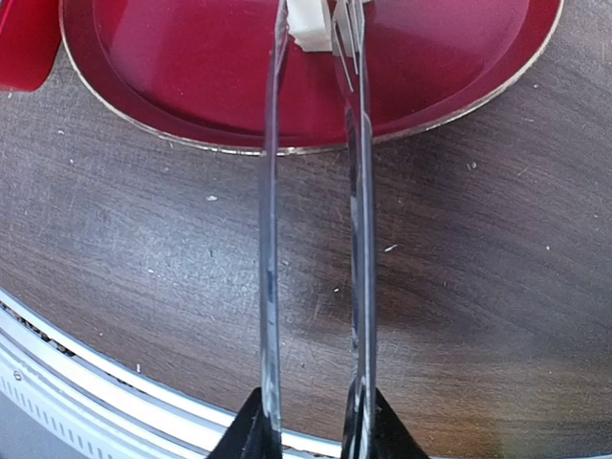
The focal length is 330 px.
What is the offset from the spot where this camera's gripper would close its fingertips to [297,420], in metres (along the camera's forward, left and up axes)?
(0.072, 0.009, -0.057)

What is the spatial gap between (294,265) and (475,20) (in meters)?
0.16

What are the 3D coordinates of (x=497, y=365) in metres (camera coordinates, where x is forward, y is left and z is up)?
(0.150, -0.105, -0.078)

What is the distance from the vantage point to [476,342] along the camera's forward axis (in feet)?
0.49

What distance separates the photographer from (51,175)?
164 mm

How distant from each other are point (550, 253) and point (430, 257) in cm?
7.1

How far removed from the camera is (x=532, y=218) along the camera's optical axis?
5.50 inches

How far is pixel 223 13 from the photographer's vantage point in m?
0.14

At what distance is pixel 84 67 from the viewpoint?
130 millimetres

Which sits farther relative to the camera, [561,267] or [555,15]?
[561,267]

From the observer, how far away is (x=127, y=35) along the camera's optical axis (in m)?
0.15

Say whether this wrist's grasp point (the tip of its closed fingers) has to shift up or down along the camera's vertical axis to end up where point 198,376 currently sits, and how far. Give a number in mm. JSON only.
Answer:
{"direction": "down", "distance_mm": 32}

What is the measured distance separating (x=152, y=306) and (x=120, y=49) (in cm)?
15.1

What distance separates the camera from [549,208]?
0.453 feet

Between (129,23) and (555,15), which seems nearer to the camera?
(555,15)

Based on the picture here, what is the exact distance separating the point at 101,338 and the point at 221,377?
87 mm

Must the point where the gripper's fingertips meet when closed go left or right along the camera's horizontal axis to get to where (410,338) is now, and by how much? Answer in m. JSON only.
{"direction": "right", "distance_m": 0.049}

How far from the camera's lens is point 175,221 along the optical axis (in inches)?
6.21

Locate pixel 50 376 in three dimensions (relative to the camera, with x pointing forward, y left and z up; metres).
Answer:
(0.183, 0.210, -0.120)

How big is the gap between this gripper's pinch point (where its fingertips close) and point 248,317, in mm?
76

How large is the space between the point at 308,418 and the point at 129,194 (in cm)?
16.1

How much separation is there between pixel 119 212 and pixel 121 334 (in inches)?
2.97

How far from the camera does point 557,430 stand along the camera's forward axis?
150 mm

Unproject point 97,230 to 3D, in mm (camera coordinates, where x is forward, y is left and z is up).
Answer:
(164, 127, -2)
